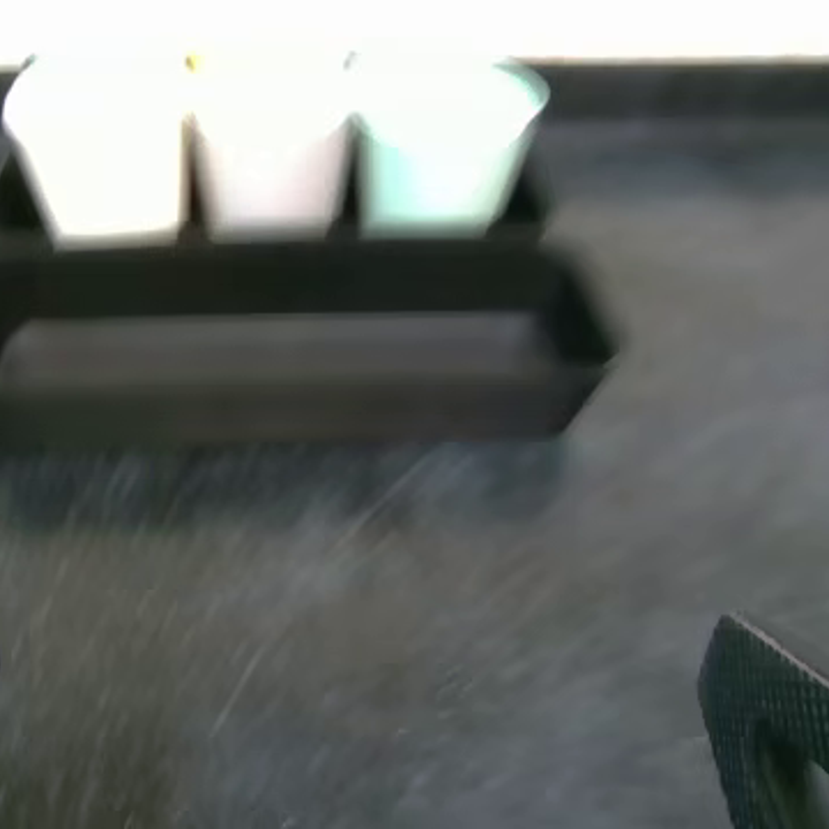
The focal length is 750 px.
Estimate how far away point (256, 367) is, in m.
0.338
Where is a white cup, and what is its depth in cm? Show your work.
Location: (97, 107)
Endpoints: (17, 151), (183, 148)
Apparent size = √((183 - 17)² + (151 - 148)²) = 166 px
Real size ≈ 7.3 cm
Distance = focal length × real size / apparent size = 750 × 7.3 / 166 = 33.0 cm
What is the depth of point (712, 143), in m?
0.511
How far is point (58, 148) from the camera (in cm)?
32.6
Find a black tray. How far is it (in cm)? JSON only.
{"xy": [337, 337], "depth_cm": 35.1}
